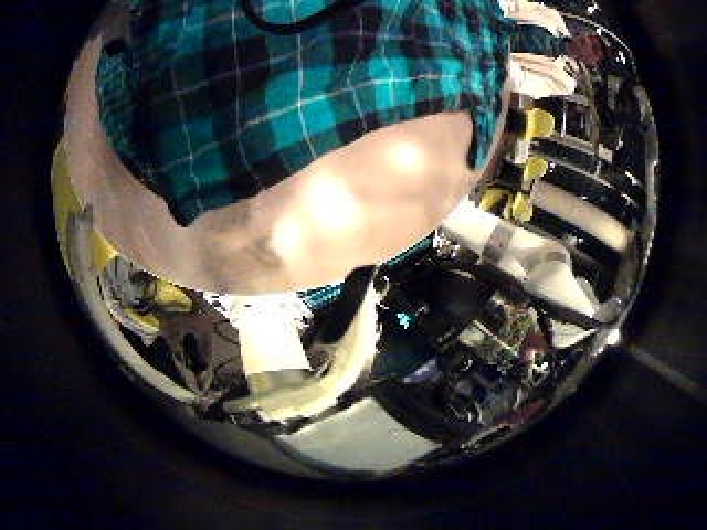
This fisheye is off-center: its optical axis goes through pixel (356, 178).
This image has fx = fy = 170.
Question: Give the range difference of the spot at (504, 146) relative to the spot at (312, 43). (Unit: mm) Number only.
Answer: 2113

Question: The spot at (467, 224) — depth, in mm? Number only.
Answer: 316

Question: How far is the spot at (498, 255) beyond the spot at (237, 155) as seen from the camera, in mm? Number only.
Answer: 163

